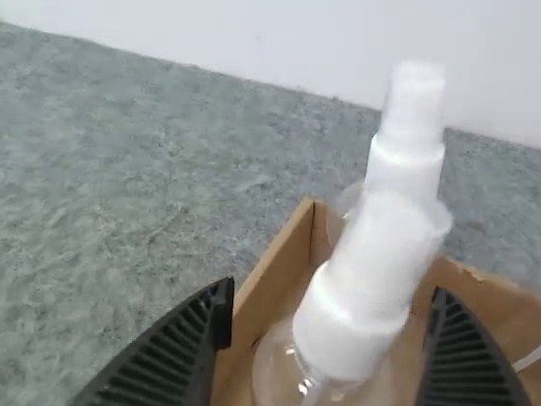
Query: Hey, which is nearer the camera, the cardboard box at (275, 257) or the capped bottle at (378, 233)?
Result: capped bottle
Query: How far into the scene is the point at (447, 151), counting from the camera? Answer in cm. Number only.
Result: 33.0
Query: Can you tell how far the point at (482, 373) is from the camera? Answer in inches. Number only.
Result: 3.5
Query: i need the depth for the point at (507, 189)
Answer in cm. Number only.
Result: 30.6
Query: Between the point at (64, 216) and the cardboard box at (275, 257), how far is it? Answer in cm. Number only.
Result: 14.7
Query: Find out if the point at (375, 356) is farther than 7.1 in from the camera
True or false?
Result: False
